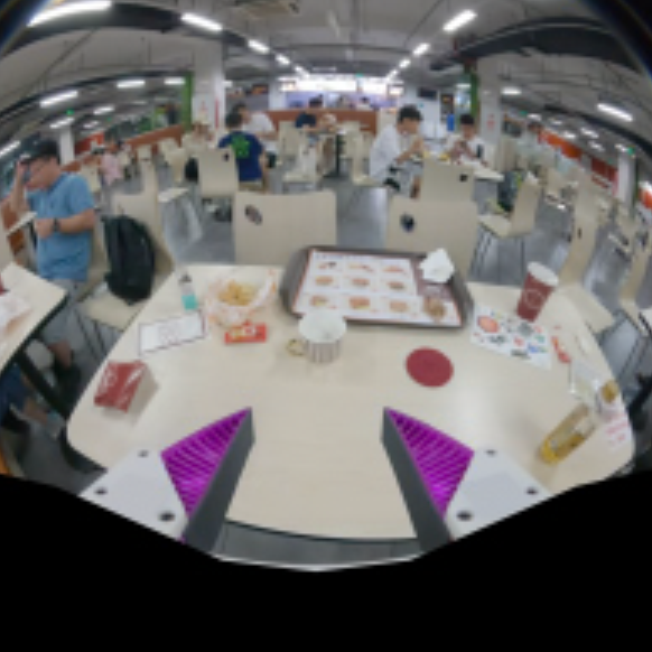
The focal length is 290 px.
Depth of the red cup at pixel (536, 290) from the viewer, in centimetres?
roughly 54.6 cm
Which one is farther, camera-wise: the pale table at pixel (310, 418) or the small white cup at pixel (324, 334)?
the small white cup
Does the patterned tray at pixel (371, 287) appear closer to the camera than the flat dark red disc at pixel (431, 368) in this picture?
no
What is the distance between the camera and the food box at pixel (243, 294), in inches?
roughly 23.6 in
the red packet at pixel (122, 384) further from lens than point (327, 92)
no
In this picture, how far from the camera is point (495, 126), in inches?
roughly 185.0 in
